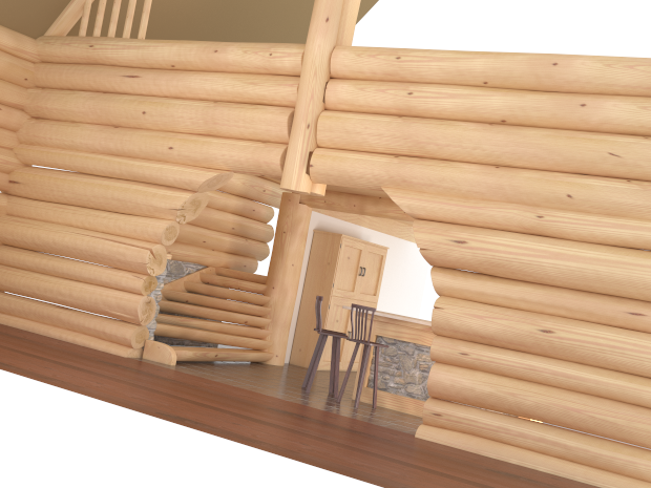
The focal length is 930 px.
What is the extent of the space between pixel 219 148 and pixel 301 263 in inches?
155

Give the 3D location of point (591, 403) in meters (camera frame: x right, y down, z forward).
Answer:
(2.76, 1.66, 9.60)

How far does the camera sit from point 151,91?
526 inches

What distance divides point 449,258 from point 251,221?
272 inches

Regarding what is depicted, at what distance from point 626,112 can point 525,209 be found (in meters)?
1.45

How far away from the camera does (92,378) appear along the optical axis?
10.3 m

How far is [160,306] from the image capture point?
1475cm

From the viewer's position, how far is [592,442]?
9570 millimetres

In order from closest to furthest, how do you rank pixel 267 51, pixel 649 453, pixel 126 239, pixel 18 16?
pixel 649 453 < pixel 267 51 < pixel 126 239 < pixel 18 16

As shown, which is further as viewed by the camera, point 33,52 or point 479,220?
point 33,52

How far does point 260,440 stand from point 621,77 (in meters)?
5.37

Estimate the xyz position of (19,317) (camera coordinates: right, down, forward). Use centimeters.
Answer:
(-463, 111, 1405)

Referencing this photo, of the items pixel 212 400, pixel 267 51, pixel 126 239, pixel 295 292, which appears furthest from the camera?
pixel 295 292

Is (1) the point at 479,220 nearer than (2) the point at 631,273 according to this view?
No

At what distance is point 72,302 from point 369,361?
4374 millimetres

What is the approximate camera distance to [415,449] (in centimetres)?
954

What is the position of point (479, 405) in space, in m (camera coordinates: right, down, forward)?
(1.71, 1.80, 10.28)

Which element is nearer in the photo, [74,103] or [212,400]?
[212,400]

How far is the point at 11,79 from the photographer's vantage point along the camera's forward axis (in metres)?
14.2

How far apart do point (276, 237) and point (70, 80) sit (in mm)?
4170

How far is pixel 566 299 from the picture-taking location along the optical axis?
32.7ft

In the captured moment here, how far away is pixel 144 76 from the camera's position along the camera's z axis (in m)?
13.4

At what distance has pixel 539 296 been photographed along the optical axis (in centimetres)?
1011
